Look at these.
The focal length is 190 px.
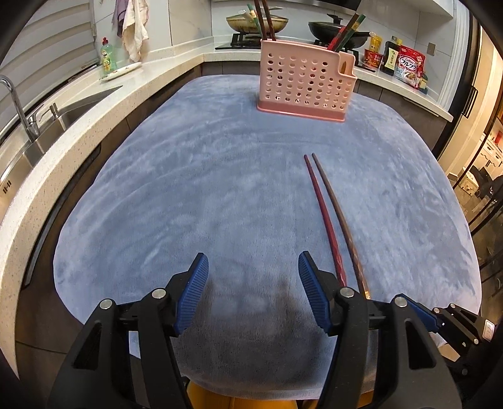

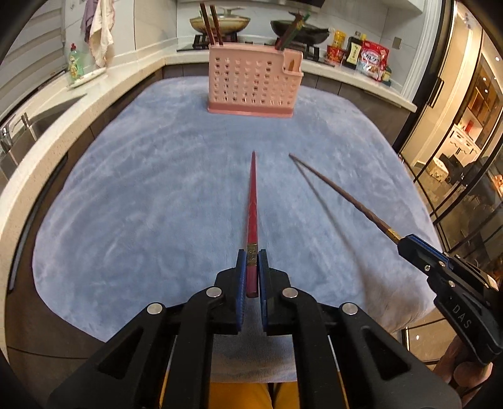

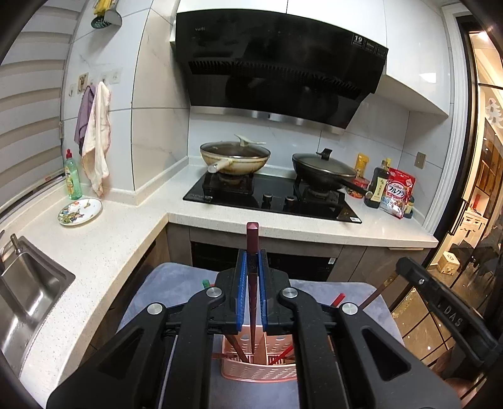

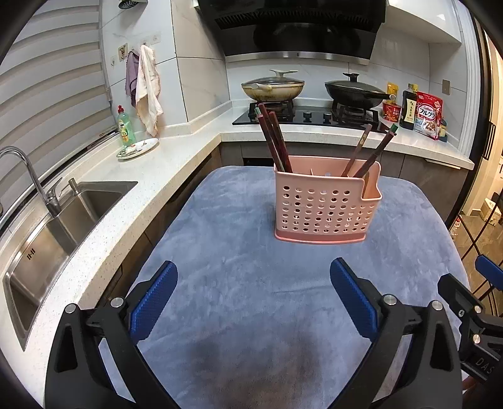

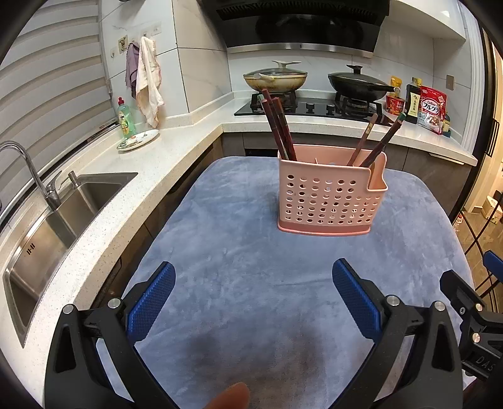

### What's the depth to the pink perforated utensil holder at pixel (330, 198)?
The estimated depth of the pink perforated utensil holder at pixel (330, 198) from the camera is 0.283m.

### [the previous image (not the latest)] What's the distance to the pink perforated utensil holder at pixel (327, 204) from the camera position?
The camera sees the pink perforated utensil holder at pixel (327, 204) at a depth of 0.289m.

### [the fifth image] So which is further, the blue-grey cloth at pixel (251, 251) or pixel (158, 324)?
Between the blue-grey cloth at pixel (251, 251) and pixel (158, 324), the object deeper in the scene is the blue-grey cloth at pixel (251, 251).

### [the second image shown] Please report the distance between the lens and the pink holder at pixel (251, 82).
The depth of the pink holder at pixel (251, 82) is 0.316m.

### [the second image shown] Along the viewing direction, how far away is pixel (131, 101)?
The estimated depth of pixel (131, 101) from the camera is 0.450m.

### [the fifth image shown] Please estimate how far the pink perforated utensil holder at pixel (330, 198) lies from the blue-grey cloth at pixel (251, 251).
In the real scene, the pink perforated utensil holder at pixel (330, 198) and the blue-grey cloth at pixel (251, 251) are separated by 0.157m, point to point.

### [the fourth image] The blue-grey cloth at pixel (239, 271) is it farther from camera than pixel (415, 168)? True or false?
False.

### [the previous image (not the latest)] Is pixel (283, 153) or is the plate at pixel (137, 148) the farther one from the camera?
Between pixel (283, 153) and the plate at pixel (137, 148), the greater distance from the camera belongs to the plate at pixel (137, 148).

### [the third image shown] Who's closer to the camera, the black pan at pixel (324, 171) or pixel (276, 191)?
Between the black pan at pixel (324, 171) and pixel (276, 191), the one closer to the camera is the black pan at pixel (324, 171).

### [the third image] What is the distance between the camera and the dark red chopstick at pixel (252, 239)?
Along the camera's viewing axis, the dark red chopstick at pixel (252, 239) is 0.114m out.

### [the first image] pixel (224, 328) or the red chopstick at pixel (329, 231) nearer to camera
Between pixel (224, 328) and the red chopstick at pixel (329, 231), the lens is nearest to pixel (224, 328).

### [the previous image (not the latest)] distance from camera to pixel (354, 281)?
Looking through the camera, pixel (354, 281) is about 0.083m away.

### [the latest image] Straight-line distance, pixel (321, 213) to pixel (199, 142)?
A straight line from pixel (321, 213) to pixel (199, 142) would be 0.453m long.

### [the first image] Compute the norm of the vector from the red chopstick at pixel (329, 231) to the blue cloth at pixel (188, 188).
As the crow flies, the red chopstick at pixel (329, 231) to the blue cloth at pixel (188, 188) is 0.168m.

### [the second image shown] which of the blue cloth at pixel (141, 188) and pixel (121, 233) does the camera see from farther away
Out of the blue cloth at pixel (141, 188) and pixel (121, 233), the one further from the camera is the blue cloth at pixel (141, 188).

